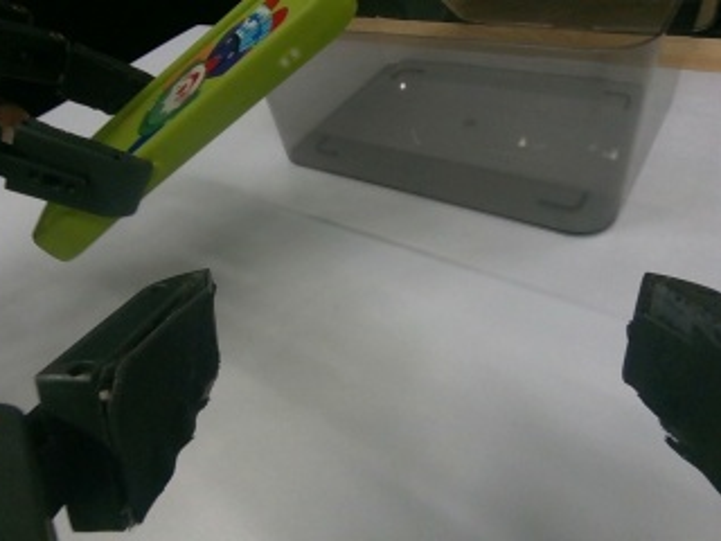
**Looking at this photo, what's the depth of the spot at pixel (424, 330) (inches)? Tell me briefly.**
It's 9.1 inches away.

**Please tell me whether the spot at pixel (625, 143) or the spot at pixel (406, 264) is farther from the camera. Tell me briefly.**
The spot at pixel (406, 264) lies farther out.

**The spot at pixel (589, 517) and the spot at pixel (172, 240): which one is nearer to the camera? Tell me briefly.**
That would be the spot at pixel (589, 517).

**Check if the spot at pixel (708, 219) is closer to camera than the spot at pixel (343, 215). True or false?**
true

